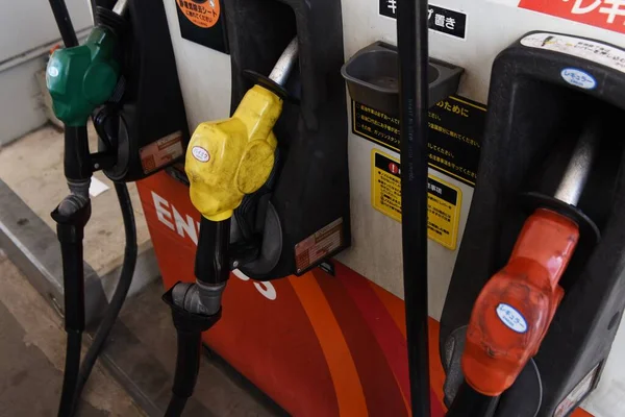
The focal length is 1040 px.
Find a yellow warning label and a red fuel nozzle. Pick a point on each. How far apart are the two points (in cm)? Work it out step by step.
Yellow warning label: at (436, 199), depth ~ 145.4 cm
Red fuel nozzle: at (519, 302), depth ~ 112.4 cm
Offset across the image ~ 12.4 cm
Depth offset = 145.4 - 112.4 = 33.0 cm
Total distance = sqrt(offset across the image**2 + depth offset**2) = sqrt(12.4**2 + 33.0**2) = 35.3 cm
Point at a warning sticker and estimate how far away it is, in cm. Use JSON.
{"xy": [442, 138], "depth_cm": 138.2}
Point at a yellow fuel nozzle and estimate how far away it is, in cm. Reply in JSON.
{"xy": [238, 146], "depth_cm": 138.7}
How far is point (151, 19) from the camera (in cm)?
170.1
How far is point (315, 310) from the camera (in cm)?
191.0
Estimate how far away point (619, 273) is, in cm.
116.9
